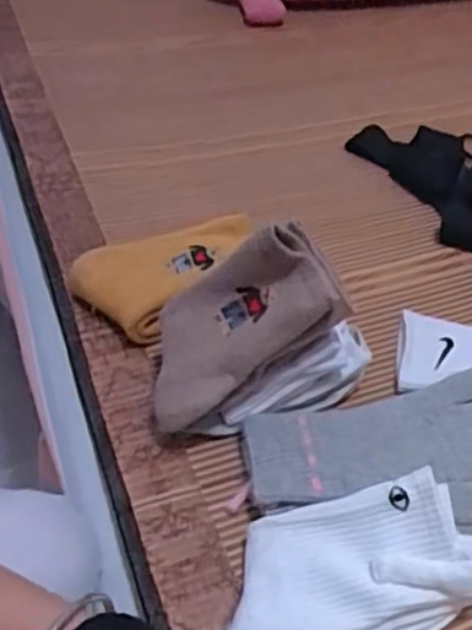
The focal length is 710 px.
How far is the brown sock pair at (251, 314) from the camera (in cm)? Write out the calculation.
Edges: (152, 403), (334, 274)
Actual span ≈ 14.6 cm
Apparent span = sqrt((334 - 152)^2 + (403 - 274)^2) = 223 px
Distance = focal length * actual span / apparent span = 710 * 14.6 / 223 = 46.5 cm
